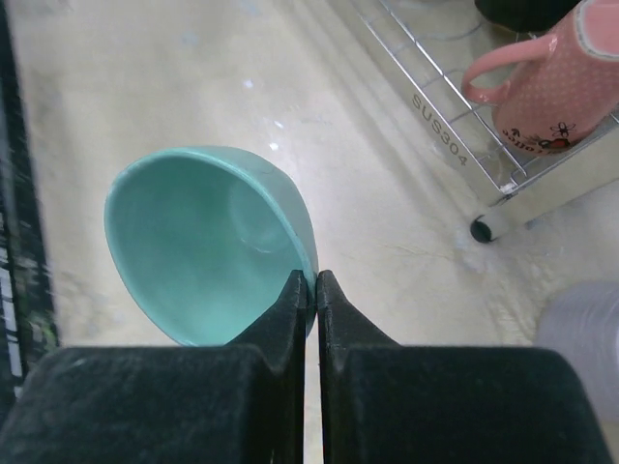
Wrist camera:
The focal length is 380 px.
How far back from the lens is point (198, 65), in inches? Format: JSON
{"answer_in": 14.8}

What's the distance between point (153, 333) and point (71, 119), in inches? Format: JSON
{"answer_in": 9.2}

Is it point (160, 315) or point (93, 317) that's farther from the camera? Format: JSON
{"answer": "point (93, 317)"}

